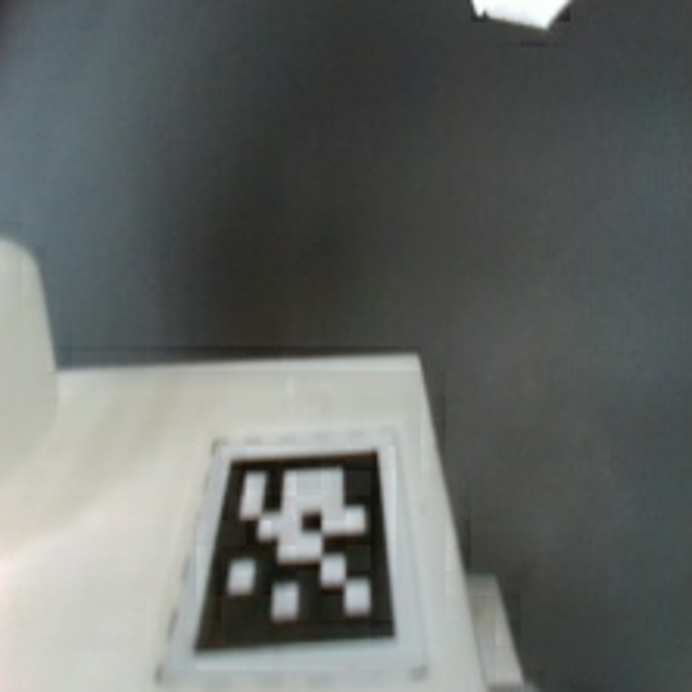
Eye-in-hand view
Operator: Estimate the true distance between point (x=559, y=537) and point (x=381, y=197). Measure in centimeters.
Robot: 8.6 cm
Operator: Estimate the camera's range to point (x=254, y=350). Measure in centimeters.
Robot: 14.4 cm
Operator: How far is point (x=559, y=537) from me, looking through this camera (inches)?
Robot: 6.3 in
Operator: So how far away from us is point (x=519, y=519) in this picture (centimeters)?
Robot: 15.8 cm
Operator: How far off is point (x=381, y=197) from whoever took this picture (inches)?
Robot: 5.4 in
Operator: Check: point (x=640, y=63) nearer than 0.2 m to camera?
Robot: yes
